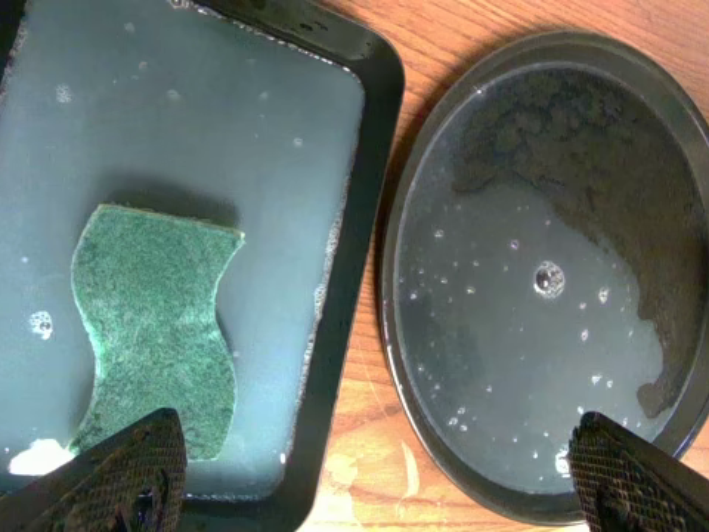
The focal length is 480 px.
Is the camera closer to the spot at column 432, row 407 than to the green sponge located at column 155, row 348?

nope

Distance of the dark teal rectangular tray located at column 362, row 176 from the lens? (in cm) No need to be exact. Answer in a sentence.

Seen from the camera, the dark teal rectangular tray located at column 362, row 176 lies at a depth of 28 centimeters.

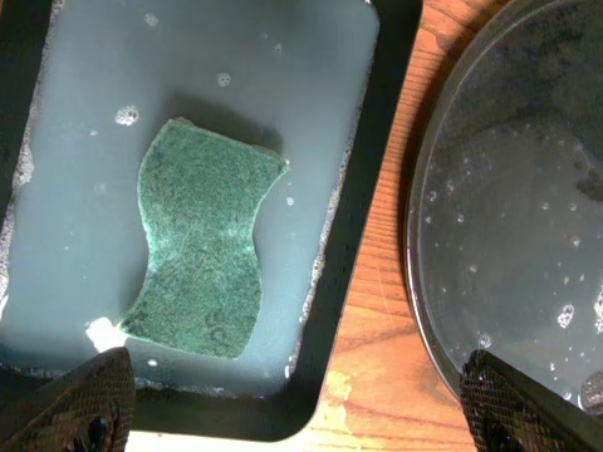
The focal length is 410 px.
Is the camera closer to the green sponge located at column 201, row 239 than to the spot at column 86, row 388?

nope

Distance of the black tray located at column 523, row 251 from the lens? (in cm) No need to be exact. Answer in a sentence.

Seen from the camera, the black tray located at column 523, row 251 lies at a depth of 29 centimeters.

